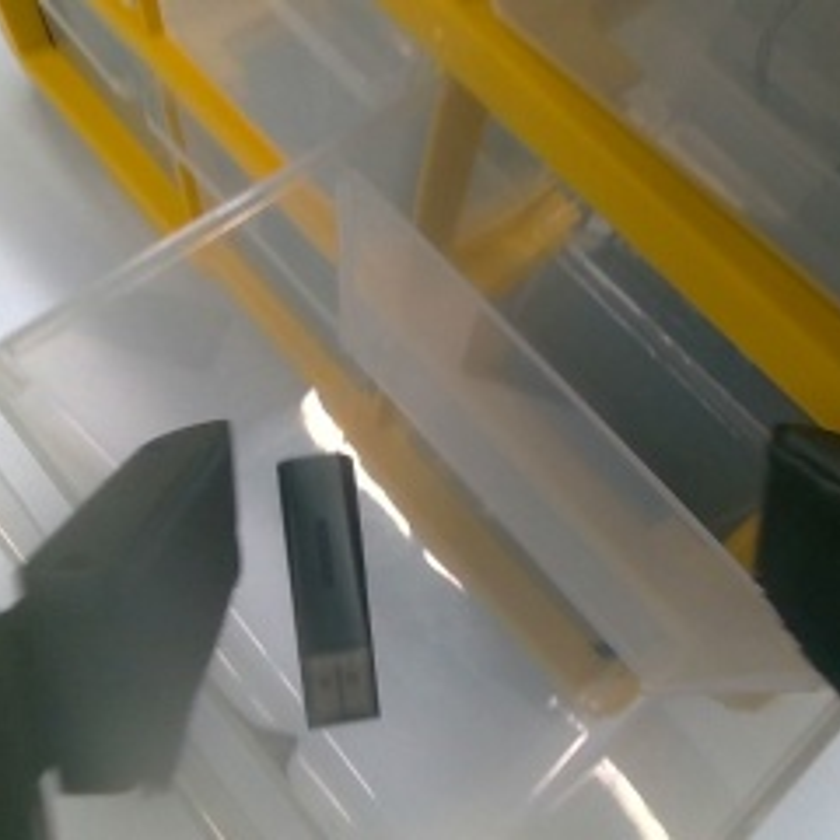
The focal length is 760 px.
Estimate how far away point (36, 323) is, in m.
0.11
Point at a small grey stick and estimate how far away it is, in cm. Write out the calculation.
Position in the image: (327, 593)
Endpoints: (313, 453), (344, 724)
Size in the image = √((344 − 313)² + (724 − 453)²) = 273 px
Real size ≈ 6.1 cm
Distance = focal length × real size / size in the image = 760 × 6.1 / 273 = 17.0 cm
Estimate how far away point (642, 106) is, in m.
0.12
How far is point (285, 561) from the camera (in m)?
0.30
